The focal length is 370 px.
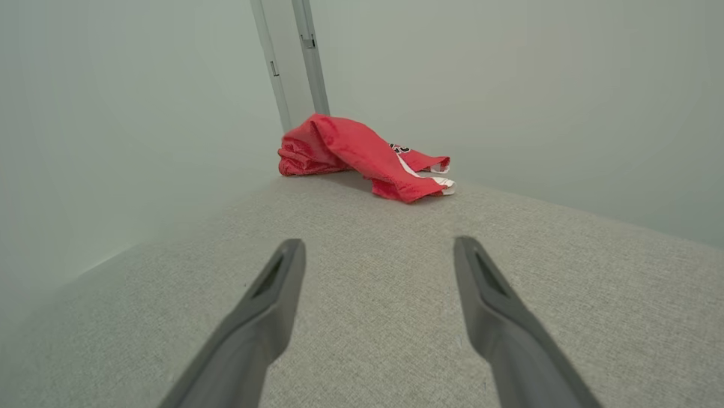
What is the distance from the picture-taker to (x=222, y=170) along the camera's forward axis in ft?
2.984

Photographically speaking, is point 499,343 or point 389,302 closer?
point 499,343

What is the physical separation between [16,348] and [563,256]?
0.509 meters

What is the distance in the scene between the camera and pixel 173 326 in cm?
30.4

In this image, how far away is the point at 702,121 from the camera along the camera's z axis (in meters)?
0.474

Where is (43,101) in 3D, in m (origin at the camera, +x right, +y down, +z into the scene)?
(-0.567, -0.183, 0.653)

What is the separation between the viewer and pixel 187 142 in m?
0.838

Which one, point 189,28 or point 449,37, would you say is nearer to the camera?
point 449,37

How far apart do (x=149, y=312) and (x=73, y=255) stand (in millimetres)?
573

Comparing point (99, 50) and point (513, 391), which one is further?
point (99, 50)

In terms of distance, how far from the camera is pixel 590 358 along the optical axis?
0.695 ft

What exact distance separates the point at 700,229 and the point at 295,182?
1.944 feet

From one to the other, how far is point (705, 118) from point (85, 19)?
3.257 ft

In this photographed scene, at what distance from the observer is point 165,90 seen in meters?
0.782

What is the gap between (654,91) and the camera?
50.1 centimetres

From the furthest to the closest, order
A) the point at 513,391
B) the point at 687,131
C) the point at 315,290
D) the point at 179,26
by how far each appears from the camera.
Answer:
the point at 179,26, the point at 687,131, the point at 315,290, the point at 513,391

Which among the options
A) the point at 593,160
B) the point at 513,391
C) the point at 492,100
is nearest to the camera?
the point at 513,391

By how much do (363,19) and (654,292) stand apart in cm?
76.7

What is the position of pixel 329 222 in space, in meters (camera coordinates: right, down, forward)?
(-0.035, 0.020, 0.401)

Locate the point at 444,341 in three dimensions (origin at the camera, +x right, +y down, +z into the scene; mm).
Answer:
(55, 91, 240)

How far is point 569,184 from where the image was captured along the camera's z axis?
0.643 m

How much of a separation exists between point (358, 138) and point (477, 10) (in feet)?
1.207

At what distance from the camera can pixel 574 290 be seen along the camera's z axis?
262mm
